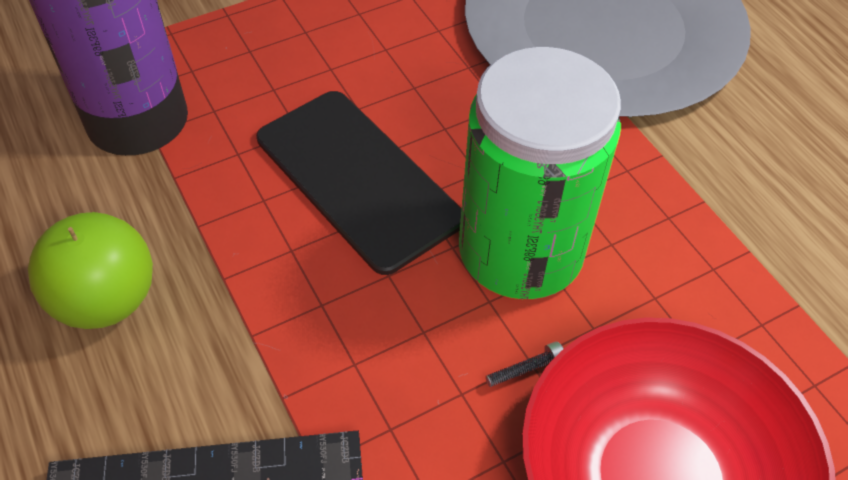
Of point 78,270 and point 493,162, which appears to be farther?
point 78,270

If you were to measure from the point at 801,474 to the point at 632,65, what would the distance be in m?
0.347

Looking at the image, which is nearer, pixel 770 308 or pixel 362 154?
pixel 770 308

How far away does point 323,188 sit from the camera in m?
0.626

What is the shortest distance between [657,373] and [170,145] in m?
0.380

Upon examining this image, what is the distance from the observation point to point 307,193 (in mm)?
625

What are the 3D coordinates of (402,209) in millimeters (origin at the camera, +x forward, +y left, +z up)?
(617, 15, 21)

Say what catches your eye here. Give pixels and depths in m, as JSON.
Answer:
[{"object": "jar", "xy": [536, 169], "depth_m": 0.478}]

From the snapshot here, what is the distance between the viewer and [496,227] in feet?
1.730

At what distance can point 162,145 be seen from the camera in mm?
657

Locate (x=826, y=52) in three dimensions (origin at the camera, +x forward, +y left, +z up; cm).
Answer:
(72.8, -32.8, 15.3)

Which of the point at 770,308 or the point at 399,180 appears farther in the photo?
the point at 399,180

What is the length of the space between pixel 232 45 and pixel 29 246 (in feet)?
0.751

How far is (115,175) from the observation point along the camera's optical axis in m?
0.642

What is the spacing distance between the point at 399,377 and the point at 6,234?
0.290 meters

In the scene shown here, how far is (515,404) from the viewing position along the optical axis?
0.541 metres

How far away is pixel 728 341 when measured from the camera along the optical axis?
0.523m

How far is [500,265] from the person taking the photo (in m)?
0.555
